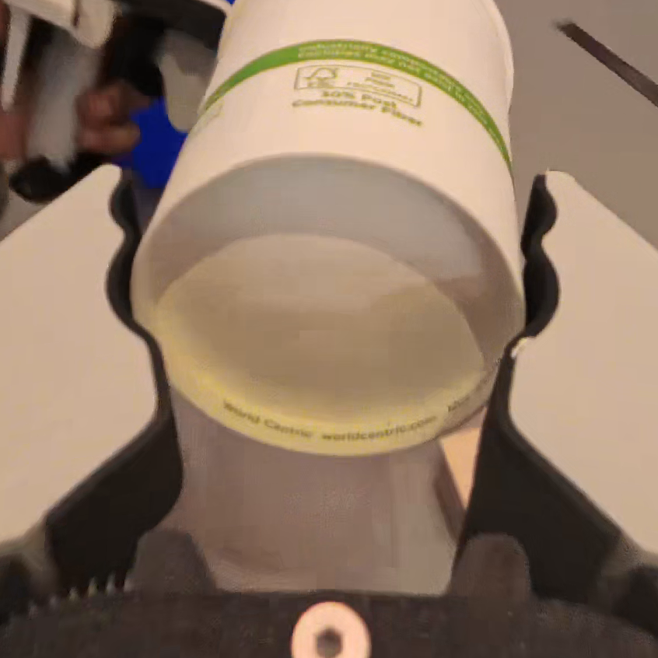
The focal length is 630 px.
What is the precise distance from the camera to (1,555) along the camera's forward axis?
6.4 cm

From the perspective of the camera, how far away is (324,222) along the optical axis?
0.09 metres

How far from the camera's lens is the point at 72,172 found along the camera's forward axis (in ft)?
0.98

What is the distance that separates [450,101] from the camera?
0.10 m

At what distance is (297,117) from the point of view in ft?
0.29

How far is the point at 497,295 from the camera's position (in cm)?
9.6

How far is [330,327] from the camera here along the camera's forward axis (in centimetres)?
10.3
